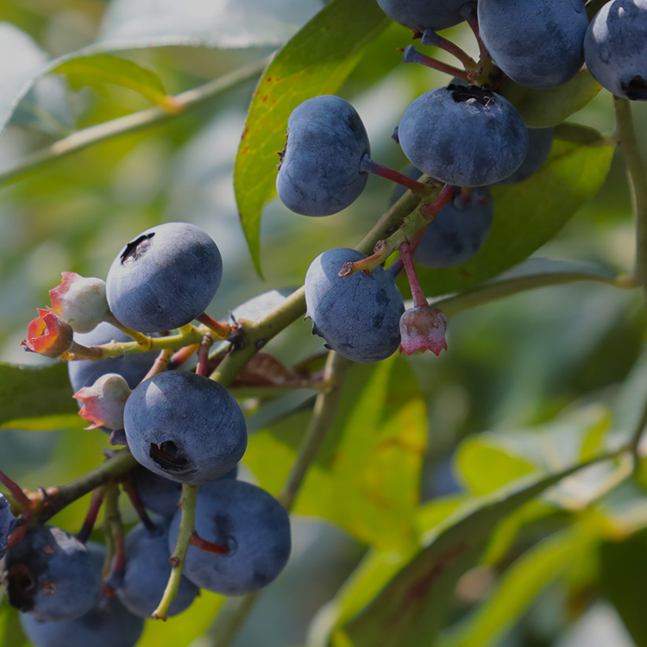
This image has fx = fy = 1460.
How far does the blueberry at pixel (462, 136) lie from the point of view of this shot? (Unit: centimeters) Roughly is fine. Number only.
15

